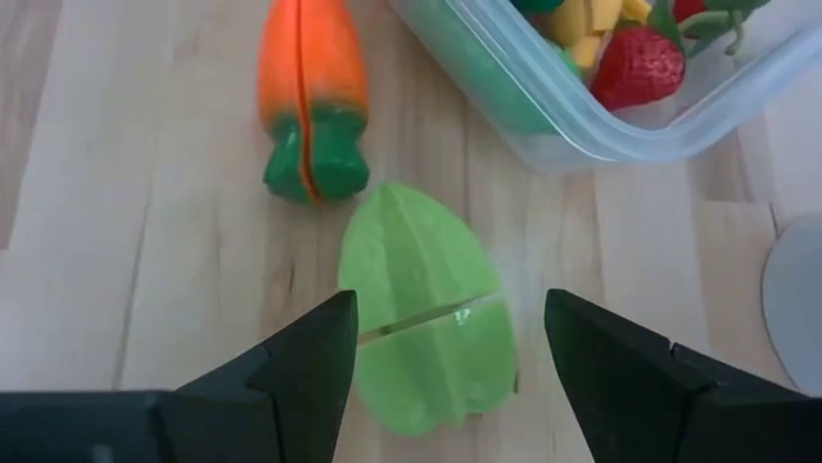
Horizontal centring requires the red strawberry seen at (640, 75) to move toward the left.
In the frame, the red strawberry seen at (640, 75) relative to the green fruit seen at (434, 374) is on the right.
